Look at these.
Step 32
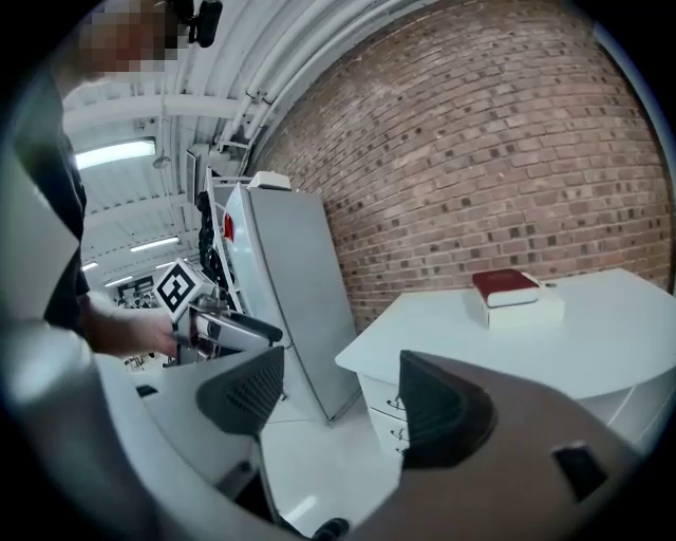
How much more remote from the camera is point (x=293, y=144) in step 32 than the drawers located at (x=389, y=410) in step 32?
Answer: 0.700m.
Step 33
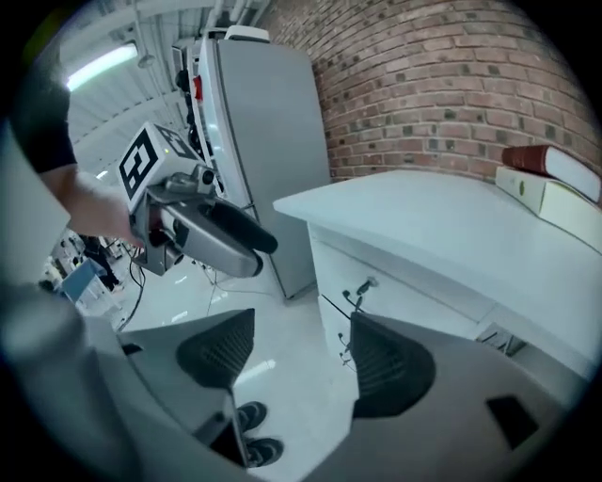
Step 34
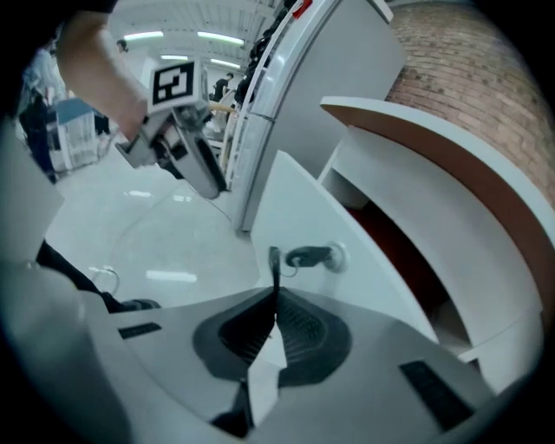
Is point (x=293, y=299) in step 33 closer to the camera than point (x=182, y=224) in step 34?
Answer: No.
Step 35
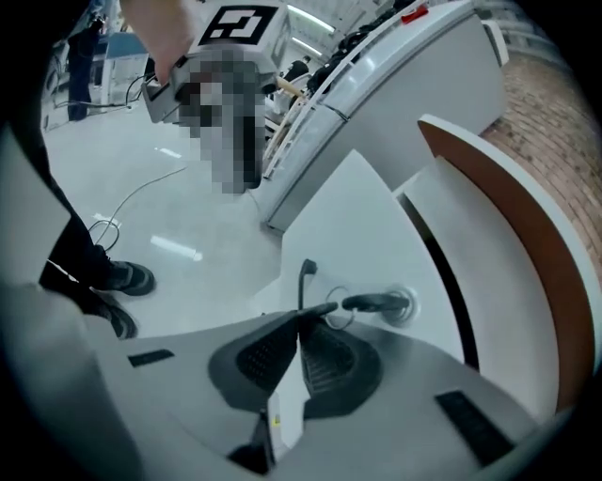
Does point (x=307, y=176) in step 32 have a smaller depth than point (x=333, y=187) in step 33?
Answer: No.
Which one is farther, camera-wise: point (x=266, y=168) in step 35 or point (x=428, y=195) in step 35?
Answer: Point (x=266, y=168) in step 35.
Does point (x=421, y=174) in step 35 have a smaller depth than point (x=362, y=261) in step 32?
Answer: Yes.
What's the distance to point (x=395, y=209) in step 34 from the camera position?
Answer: 0.116m.
